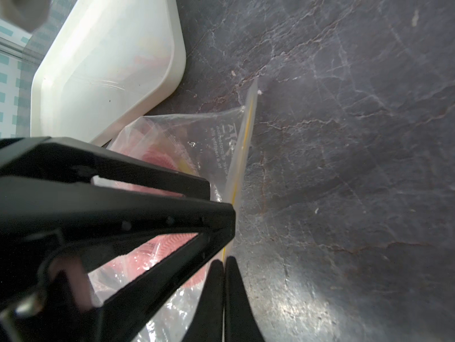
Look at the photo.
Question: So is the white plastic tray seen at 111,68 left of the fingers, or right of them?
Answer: left

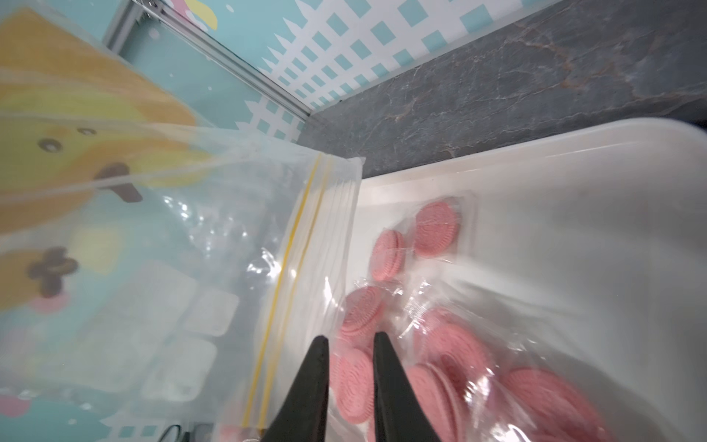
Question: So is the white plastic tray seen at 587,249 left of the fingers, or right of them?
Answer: right

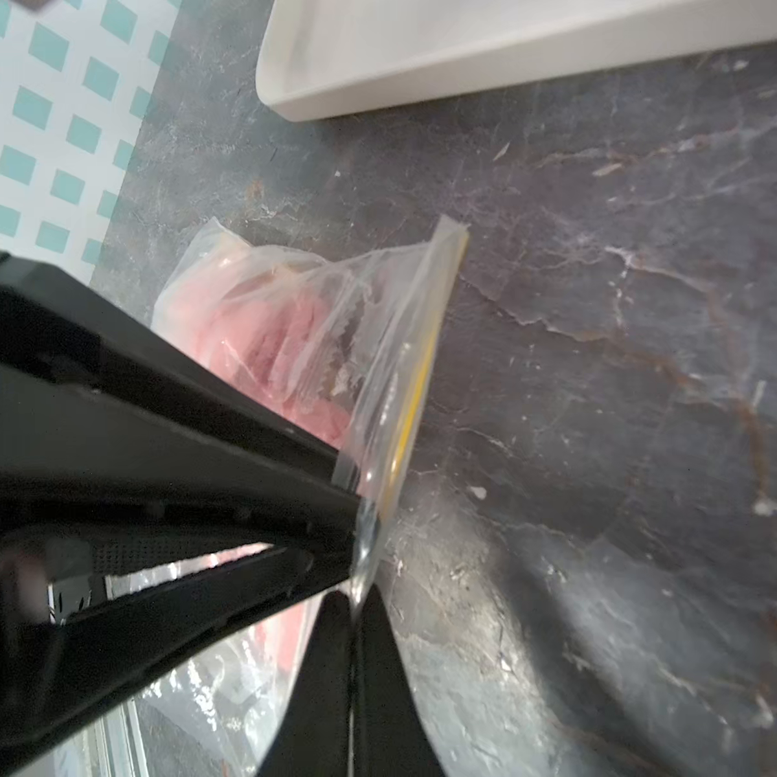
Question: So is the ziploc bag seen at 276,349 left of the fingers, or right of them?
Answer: left

